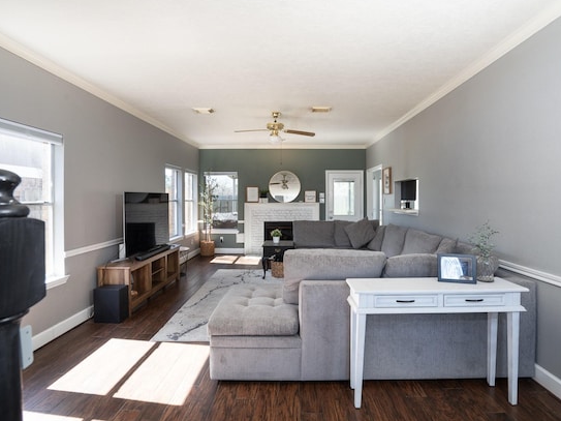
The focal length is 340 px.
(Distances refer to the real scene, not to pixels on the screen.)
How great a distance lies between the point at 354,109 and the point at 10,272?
15.5 ft

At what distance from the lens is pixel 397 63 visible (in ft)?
10.3

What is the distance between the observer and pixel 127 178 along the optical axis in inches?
179

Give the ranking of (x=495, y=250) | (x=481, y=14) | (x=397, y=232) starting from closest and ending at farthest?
(x=481, y=14)
(x=495, y=250)
(x=397, y=232)

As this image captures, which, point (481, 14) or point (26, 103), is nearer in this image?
point (481, 14)

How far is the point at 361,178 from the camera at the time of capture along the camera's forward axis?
7792 millimetres

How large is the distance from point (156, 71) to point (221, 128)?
2707 mm

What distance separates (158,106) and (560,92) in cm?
421

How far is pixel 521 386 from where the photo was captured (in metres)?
2.29

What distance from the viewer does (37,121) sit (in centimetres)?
302

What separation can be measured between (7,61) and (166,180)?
3517mm

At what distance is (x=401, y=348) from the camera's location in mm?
2358

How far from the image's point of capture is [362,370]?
6.79ft

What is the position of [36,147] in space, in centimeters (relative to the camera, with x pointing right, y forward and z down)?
(-218, 316, -56)

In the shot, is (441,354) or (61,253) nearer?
(441,354)

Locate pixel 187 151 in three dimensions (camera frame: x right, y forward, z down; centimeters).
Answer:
(-189, 711, -120)

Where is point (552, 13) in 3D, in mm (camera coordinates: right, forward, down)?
(1764, 2195, -1273)

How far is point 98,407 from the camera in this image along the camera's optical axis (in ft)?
7.09

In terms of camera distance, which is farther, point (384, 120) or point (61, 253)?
point (384, 120)

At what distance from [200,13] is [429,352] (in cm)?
278

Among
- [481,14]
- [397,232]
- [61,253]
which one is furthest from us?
[397,232]

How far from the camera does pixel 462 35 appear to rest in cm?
260

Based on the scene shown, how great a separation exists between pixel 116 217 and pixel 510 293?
408cm
